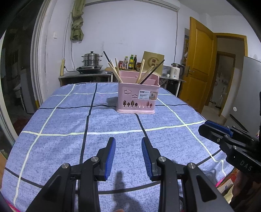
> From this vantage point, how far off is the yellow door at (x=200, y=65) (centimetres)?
about 128.5 cm
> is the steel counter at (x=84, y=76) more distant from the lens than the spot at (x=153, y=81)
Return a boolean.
true
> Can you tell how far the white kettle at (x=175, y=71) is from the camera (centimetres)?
about 124.9 cm
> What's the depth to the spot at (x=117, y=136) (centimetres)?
about 25.8 cm
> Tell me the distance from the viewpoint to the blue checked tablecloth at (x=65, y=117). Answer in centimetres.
about 29.3 cm
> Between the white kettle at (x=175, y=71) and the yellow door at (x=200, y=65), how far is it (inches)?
about 25.5 in
